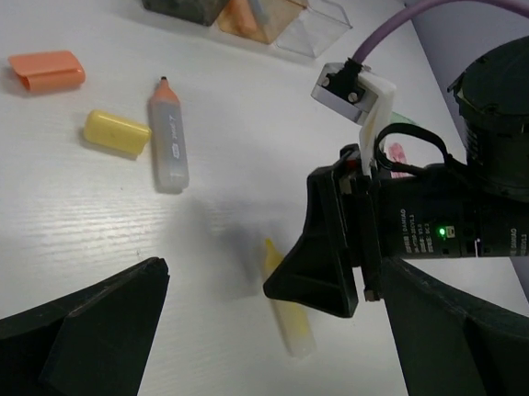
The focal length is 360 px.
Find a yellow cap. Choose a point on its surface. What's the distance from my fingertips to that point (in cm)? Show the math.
Where the fingertips would meet: at (272, 263), depth ~ 14.9 cm
Yellow cap: at (107, 130), depth ~ 24.7 cm
Ahead = object depth - fingertip depth = 24.7 - 14.9 = 9.8 cm
Right of the fingertips ~ -11.9 cm
Down from the fingertips ~ -8.2 cm
Straight-line distance = sqrt(ahead**2 + right**2 + down**2) = sqrt(9.8**2 + (-11.9)**2 + (-8.2)**2) = 17.5 cm
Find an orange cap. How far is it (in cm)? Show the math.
Location: (46, 72)
Opposite edges: (18, 75), (81, 67)
Span in the image = sqrt((81 - 18)**2 + (75 - 67)**2) = 64 px
True span ~ 4.0 cm
Distance from the camera = focal length * true span / span in the image = 360 * 4.0 / 64 = 22.5 cm
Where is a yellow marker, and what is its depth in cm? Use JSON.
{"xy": [291, 315], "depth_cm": 30.4}
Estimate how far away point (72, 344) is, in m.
0.086
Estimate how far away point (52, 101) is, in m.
0.247
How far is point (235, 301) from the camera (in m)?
0.283
